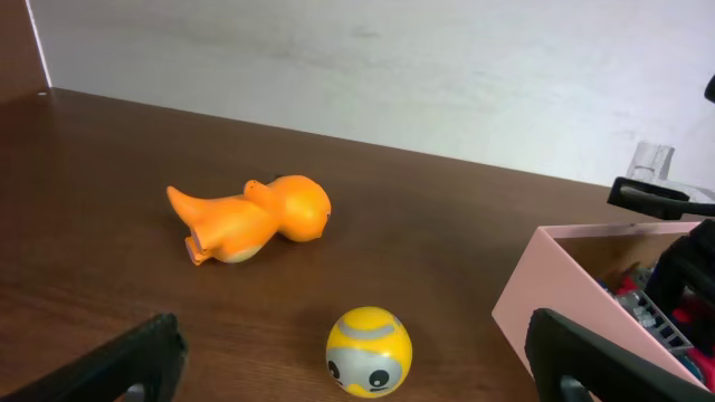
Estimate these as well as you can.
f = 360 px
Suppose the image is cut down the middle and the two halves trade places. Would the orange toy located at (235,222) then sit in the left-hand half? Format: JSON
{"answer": "no"}
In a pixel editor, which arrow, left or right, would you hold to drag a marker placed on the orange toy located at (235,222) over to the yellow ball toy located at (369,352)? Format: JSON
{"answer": "right"}
